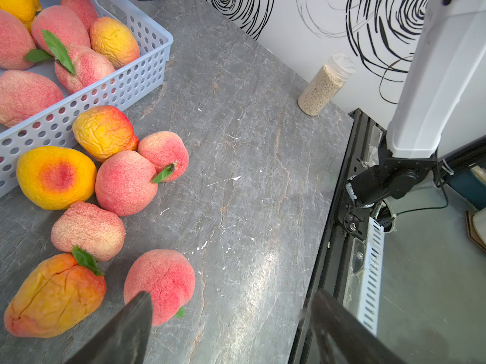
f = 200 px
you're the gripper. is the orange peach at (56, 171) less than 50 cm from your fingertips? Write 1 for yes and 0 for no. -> 1
